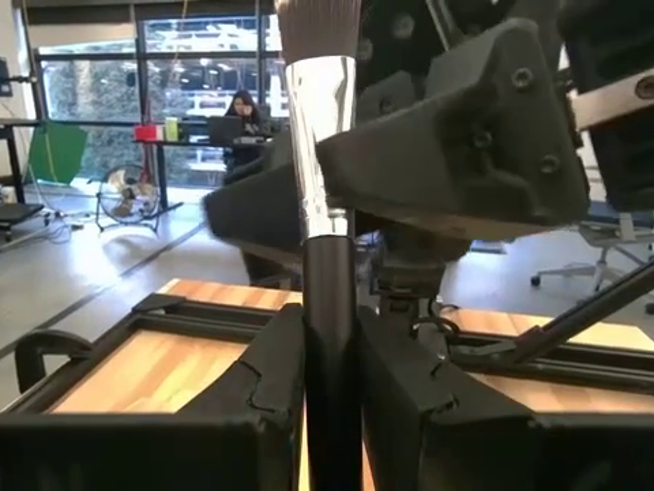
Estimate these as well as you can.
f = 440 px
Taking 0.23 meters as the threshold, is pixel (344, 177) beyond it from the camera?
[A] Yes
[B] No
[B] No
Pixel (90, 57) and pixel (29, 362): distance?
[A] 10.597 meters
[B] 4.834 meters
[B] 4.834 meters
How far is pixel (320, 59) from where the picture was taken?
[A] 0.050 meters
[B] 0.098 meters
[B] 0.098 meters
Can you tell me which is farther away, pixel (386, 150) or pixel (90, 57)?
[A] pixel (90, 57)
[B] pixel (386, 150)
[A] pixel (90, 57)
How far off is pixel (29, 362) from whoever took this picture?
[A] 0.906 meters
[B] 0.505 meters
[B] 0.505 meters
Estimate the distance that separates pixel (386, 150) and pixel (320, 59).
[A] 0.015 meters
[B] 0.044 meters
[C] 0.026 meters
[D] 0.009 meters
[C] 0.026 meters
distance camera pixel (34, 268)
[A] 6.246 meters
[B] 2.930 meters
[B] 2.930 meters
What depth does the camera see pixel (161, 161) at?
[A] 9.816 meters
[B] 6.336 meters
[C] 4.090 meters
[C] 4.090 meters
